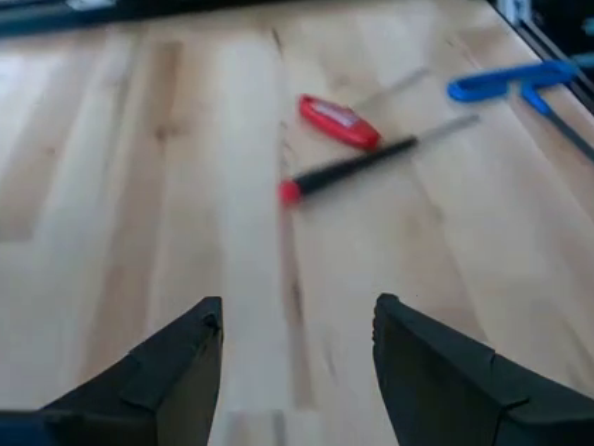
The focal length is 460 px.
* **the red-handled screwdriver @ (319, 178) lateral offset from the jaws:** 0.03 m to the right
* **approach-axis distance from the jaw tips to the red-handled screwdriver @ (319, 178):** 0.20 m
